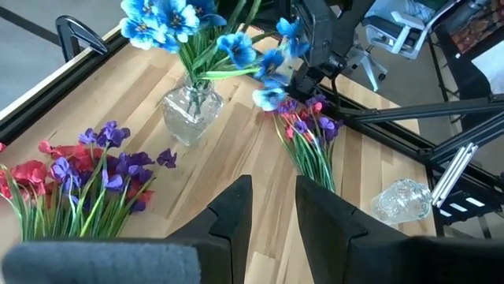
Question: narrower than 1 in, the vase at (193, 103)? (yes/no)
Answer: No

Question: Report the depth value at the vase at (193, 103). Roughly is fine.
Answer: It's about 0.35 m away.

